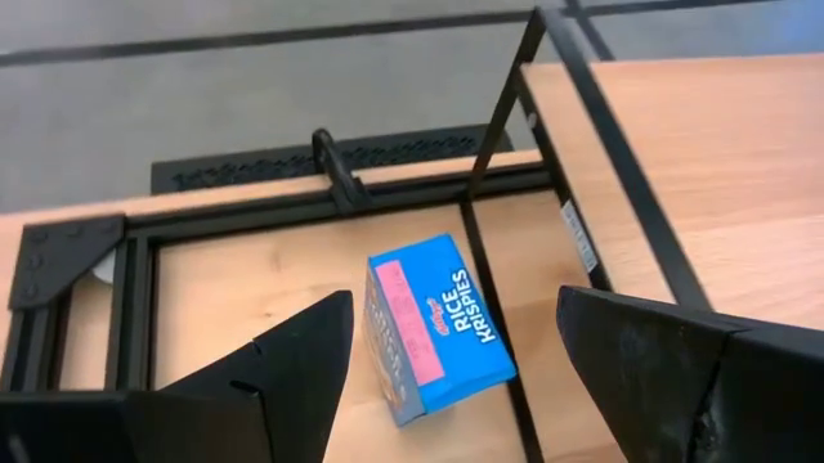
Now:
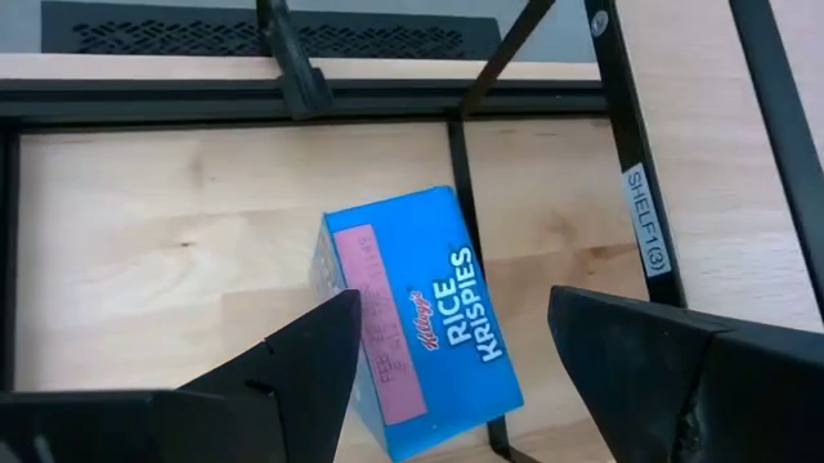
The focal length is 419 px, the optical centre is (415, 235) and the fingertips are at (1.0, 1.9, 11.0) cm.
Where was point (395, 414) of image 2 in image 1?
[424, 378]
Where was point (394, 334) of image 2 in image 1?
[418, 326]
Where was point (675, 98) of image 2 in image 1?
[588, 160]
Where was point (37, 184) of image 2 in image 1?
[170, 281]
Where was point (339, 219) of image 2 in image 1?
[378, 260]
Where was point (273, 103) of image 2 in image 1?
[327, 205]
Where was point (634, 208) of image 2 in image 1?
[572, 230]
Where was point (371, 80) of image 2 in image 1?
[397, 180]
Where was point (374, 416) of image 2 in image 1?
[410, 382]
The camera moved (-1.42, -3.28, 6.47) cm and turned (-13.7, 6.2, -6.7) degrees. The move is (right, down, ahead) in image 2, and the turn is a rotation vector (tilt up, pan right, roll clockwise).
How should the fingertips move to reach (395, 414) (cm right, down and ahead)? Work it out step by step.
Same point in image 1: (424, 378)
Lens distortion: small
With the camera's turn undone = (424, 378) rotated by (13.7, -6.2, 6.7) degrees = (369, 271)
Parallax in y = 271 − 414 = -143 px
Pixels from centre = 271 − 235 = 36 px
Depth = (focal length × move down − pixels from centre × move ahead) ÷ parallax = (419 × (-3.28) − 36 × 6.47) ÷ (-143) = (-1374.32 − 232.92) ÷ (-143) = -1607.24 ÷ (-143) = 11.2 cm
Right of the camera = (x − centre x) × depth ÷ focal length = (395 − 415) × 11.2 ÷ 419 = -0.5 cm
Down from the camera = (y − centre y) × depth ÷ focal length = (414 − 235) × 11.2 ÷ 419 = 4.8 cm
Offset = (right, down, depth) − fingertips = (-0.5, 4.8, 11.2) − (1.0, 1.9, 11.0) = (-1.5, 2.9, 0.2) cm
If I closed now, would that point be between the fingertips? no
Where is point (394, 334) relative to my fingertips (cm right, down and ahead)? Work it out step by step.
Same point in image 1: (418, 326)
Lens distortion: small
With the camera's turn undone = (418, 326) rotated by (13.7, -6.2, 6.7) degrees = (368, 222)
Parallax in y = 222 − 334 = -112 px
Pixels from centre = 222 − 235 = -13 px
Depth = (focal length × move down − pixels from centre × move ahead) ÷ parallax = (419 × (-3.28) − (-13) × 6.47) ÷ (-112) = (-1374.32 − (-84.11)) ÷ (-112) = -1290.21 ÷ (-112) = 11.5 cm
Right of the camera = (x − centre x) × depth ÷ focal length = (394 − 415) × 11.5 ÷ 419 = -0.6 cm
Down from the camera = (y − centre y) × depth ÷ focal length = (334 − 235) × 11.5 ÷ 419 = 2.7 cm
Offset = (right, down, depth) − fingertips = (-0.6, 2.7, 11.5) − (1.0, 1.9, 11.0) = (-1.6, 0.8, 0.5) cm
If I closed now, would that point be between the fingertips? yes
